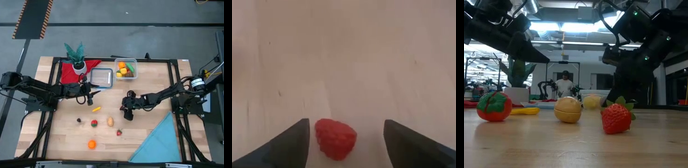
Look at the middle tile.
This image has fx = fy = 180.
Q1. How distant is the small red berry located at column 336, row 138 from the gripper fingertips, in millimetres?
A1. 9 millimetres

